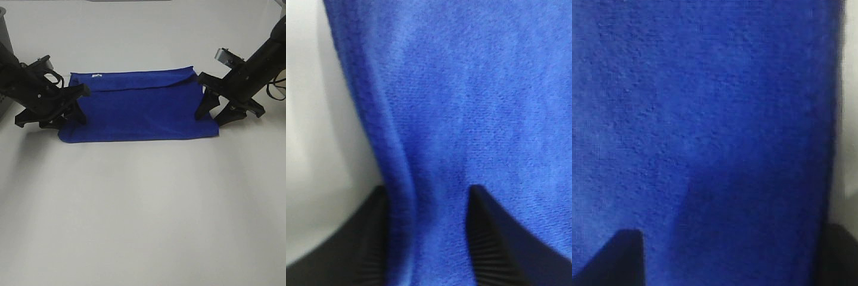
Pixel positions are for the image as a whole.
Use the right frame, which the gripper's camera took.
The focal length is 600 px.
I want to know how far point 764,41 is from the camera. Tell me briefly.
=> The camera is 11.9 cm from point 764,41.
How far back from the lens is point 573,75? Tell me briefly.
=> Depth: 15.1 cm.
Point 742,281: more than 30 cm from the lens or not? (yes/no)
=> No.
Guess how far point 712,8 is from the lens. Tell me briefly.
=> About 12.5 cm.
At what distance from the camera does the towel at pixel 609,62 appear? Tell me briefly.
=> Looks like 14.2 cm.
